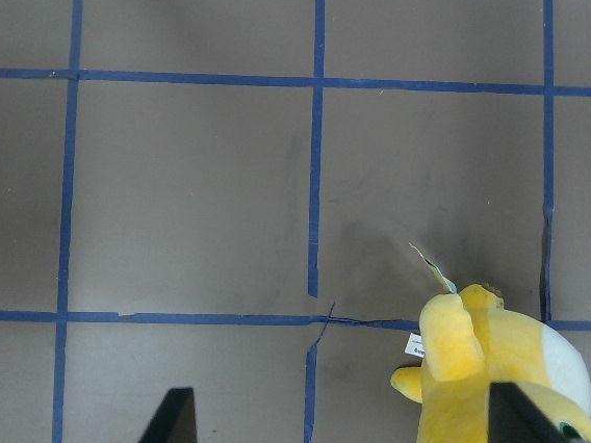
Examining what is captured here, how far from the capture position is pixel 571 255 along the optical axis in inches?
18.60

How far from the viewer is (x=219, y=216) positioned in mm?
469

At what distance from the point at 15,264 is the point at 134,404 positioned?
17.6 cm

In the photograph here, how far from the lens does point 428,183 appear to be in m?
0.472

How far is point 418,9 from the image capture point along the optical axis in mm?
477

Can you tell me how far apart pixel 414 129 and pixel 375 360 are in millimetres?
229

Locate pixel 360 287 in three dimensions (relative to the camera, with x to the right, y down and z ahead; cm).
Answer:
(6.3, 6.4, 46.9)

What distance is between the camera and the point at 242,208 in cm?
46.9

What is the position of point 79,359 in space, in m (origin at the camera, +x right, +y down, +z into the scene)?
(-0.206, 0.132, 0.464)

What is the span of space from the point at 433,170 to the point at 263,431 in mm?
302

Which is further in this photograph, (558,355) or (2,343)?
(2,343)

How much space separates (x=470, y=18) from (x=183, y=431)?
47.8cm

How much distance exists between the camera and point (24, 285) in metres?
0.464

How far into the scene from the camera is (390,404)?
46.7 centimetres

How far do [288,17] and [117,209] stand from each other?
0.251 metres

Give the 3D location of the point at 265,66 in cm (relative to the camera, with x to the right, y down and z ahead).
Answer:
(-2.9, -15.2, 47.3)

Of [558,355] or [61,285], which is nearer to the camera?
[558,355]

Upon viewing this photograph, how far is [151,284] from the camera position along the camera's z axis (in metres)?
0.466

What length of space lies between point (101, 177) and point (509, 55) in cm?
41.8

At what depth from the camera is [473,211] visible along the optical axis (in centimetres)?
47.2
